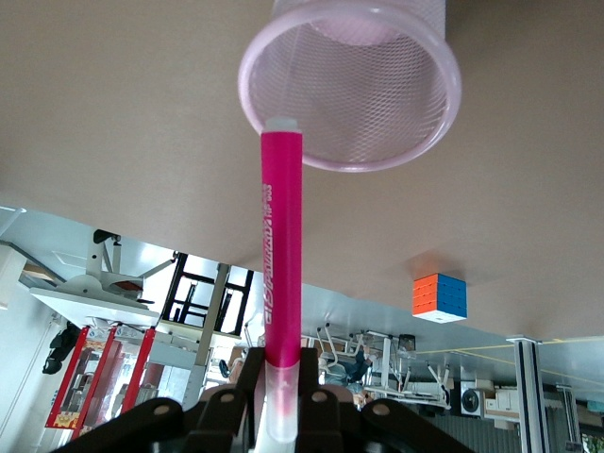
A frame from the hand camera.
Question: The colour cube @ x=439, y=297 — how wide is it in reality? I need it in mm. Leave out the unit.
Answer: 82

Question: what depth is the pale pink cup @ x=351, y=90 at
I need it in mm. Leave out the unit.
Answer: 199

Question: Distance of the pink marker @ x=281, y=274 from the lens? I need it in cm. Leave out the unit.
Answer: 13.2

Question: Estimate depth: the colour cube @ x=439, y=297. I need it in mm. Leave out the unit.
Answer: 548

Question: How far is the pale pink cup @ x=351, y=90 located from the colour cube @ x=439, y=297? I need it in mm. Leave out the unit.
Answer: 430

